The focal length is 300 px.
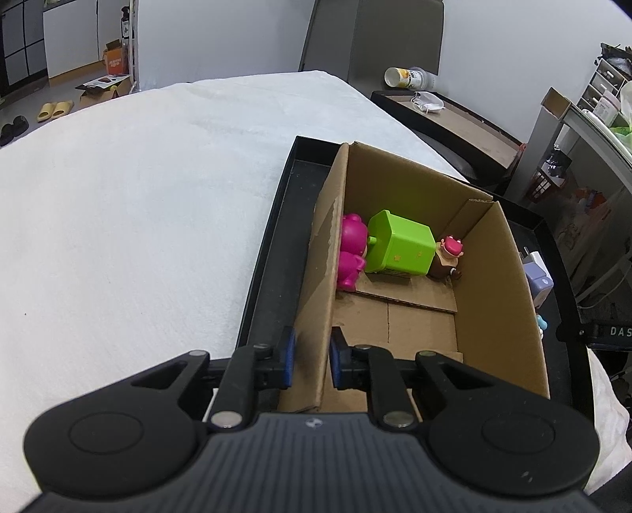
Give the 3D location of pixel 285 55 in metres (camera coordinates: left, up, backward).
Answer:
(0.158, 1.191, -1.365)

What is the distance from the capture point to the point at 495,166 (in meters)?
0.489

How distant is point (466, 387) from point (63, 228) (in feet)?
1.213

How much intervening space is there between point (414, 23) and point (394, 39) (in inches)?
4.75

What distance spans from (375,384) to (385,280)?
197mm

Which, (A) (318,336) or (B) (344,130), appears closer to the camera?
(A) (318,336)

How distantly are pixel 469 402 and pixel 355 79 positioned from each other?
2.798ft

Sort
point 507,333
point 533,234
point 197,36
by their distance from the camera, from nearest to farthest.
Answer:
point 507,333 < point 533,234 < point 197,36

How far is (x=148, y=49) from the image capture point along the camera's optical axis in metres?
0.955

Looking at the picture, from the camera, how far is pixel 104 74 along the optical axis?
4.461 ft

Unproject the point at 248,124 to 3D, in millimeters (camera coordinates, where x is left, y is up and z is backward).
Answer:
(99, 215, -408)

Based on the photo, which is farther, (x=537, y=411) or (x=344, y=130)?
(x=344, y=130)

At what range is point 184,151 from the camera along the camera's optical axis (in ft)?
1.130

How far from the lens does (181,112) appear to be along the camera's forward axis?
1.333 ft

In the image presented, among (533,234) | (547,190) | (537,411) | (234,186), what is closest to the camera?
(537,411)

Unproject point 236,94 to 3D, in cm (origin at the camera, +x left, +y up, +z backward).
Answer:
(14.2, 31.8, -47.1)

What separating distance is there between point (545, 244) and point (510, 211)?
8.5 cm

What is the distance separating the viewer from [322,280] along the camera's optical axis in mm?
158

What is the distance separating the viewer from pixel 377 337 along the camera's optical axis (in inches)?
9.23

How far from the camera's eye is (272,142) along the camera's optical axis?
0.389m

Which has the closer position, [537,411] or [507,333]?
[537,411]

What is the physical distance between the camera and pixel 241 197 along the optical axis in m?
0.313

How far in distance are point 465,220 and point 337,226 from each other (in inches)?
6.54
